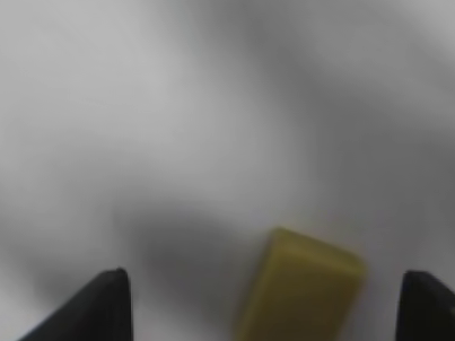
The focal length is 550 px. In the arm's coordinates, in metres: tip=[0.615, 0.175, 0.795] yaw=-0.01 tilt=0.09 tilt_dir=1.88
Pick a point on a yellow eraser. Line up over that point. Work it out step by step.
Yellow eraser: at (296, 303)
Going straight down, the gripper lands at: (261, 294)
Gap right in the image: about 0.008 m
Gap up in the image: about -0.002 m
Image right, in the arm's axes = (cos(yaw), sin(yaw)) = (cos(-0.01), sin(-0.01)) = (1.000, -0.010)
Image up, in the arm's axes = (-sin(yaw), cos(yaw)) = (0.010, 1.000)
Move = gap right * image right + gap up * image up = 0.008 * (1.000, -0.010) + (-0.002) * (0.010, 1.000) = (0.008, -0.002) m
Goal = tip + move = (0.615, 0.175) + (0.008, -0.002) = (0.623, 0.173) m
Distance to move = sqrt(0.008^2 + (-0.002)^2) = 0.008 m
Lined up to begin with (within 0.02 m)? 0.008 < 0.02, so yes
